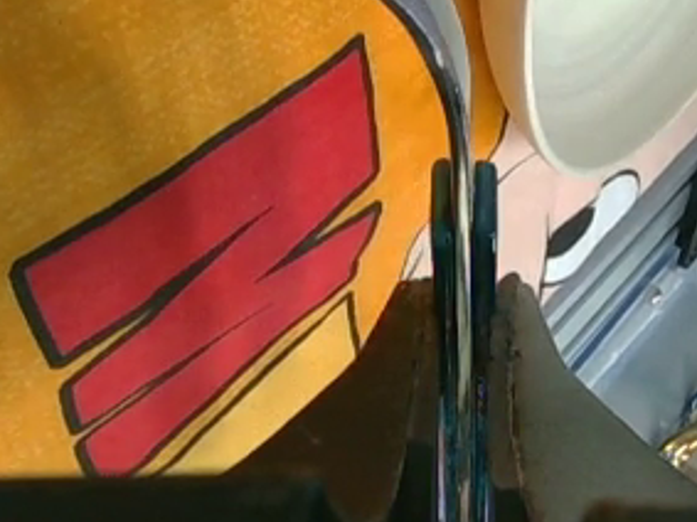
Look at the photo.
What distance separates the spot at pixel (358, 173) from the camera in inches? Reply in plain English. -> That's 7.8 inches.
The spot at pixel (208, 158) is how far from the camera in inches? Reply in plain English. -> The spot at pixel (208, 158) sits about 6.3 inches away.
Need the camera-distance difference: the spot at pixel (567, 198) minus the spot at pixel (545, 119). Measure in inches. Reply in plain English. -> That's about 3.5 inches.
What depth does the camera see the spot at pixel (70, 375) at in inches? Reply in plain English. -> That's 6.4 inches.
How far apart, point to point, are the spot at pixel (567, 198) and the spot at pixel (358, 173) in inches? Reply in plain English. -> Around 5.7 inches, point to point.
How far is the spot at pixel (237, 323) from me, looking through this camera in inches? Reply in plain English. -> Maybe 7.7 inches.
What depth would a depth sensor at the camera report for the spot at pixel (126, 373) in inches? Reply in plain English. -> Approximately 6.8 inches.
Can you estimate how far the spot at pixel (70, 375) is from the spot at pixel (237, 323) in inches? Reply in plain English. -> About 1.6 inches.
